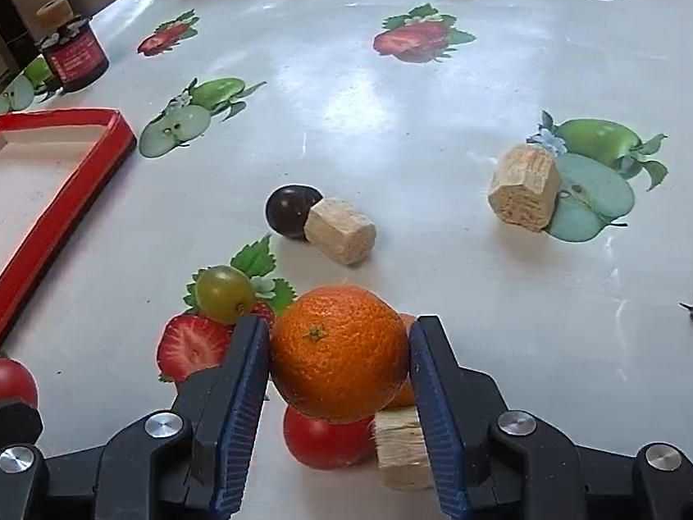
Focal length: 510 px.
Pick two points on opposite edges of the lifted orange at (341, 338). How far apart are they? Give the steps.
Real size ≈ 3.6 cm
Edges: (341, 285), (341, 425)
Size in pixels = 425 − 285 = 140 px
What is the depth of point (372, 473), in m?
0.162
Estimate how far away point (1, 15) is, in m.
1.578
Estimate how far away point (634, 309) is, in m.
0.179
